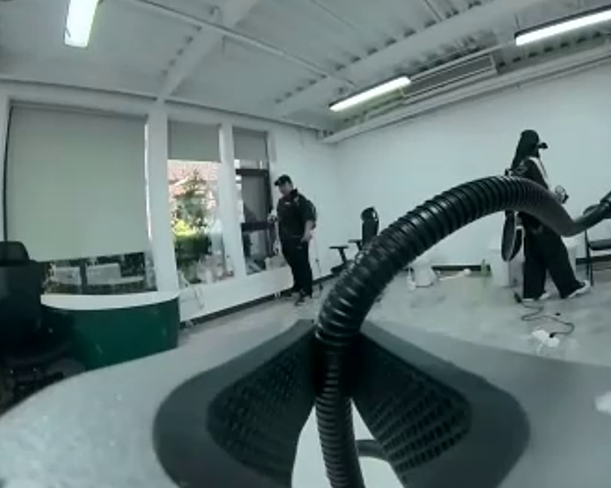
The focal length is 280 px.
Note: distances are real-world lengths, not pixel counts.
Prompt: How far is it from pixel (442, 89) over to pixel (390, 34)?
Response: 1.25 metres.

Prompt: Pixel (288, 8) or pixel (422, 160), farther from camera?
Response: Pixel (422, 160).

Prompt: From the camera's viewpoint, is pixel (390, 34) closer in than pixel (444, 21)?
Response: No.

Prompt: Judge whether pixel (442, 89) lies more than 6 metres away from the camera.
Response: No.

